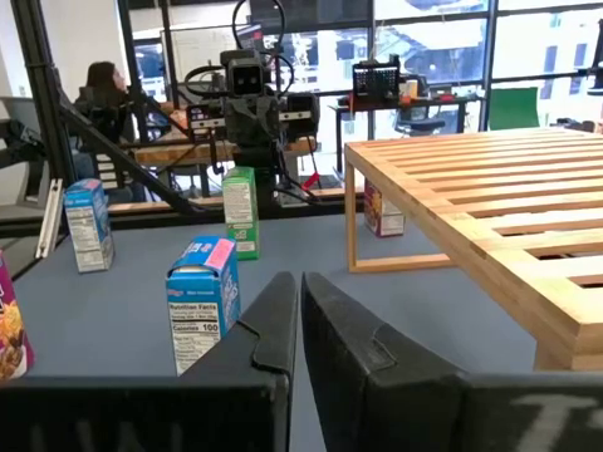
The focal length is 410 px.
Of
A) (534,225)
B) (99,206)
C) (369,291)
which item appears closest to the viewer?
(534,225)

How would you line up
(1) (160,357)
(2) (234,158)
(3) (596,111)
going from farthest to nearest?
(3) (596,111), (2) (234,158), (1) (160,357)

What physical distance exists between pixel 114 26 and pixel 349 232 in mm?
3683

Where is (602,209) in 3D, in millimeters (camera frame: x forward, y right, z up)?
(210, 145, 8)

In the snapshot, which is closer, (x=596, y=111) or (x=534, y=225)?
(x=534, y=225)

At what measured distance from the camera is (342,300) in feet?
0.282

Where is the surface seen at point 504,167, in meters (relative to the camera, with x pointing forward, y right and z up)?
(0.305, 0.145, 0.042)

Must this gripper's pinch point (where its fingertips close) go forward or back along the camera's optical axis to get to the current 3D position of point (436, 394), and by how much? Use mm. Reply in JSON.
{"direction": "back", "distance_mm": 67}

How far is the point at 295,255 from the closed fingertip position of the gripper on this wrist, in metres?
0.487

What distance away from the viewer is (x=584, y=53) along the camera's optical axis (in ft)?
13.805

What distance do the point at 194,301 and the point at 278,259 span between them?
312 mm

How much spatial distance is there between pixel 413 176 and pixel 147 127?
77.42 inches

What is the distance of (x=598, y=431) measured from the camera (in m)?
0.037

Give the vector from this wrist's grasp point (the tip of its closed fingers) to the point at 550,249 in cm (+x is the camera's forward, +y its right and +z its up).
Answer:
(4.8, 9.2, 0.9)

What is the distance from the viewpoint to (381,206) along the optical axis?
637mm

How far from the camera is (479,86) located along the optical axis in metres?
4.348

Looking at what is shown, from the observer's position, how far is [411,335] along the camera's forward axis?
40.2cm

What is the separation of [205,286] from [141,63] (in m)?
3.765

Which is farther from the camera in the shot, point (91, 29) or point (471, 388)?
point (91, 29)

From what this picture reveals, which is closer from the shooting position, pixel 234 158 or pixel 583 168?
pixel 583 168

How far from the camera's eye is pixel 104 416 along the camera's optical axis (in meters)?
0.032

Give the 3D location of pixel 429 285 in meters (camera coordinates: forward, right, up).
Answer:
(0.495, 0.148, -0.070)

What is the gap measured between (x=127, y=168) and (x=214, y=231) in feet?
0.641

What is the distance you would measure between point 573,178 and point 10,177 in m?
4.197

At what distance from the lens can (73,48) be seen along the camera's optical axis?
3.293 m

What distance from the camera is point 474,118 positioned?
14.952ft

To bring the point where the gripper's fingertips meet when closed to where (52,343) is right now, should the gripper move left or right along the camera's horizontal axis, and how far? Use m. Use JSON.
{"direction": "left", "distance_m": 0.262}
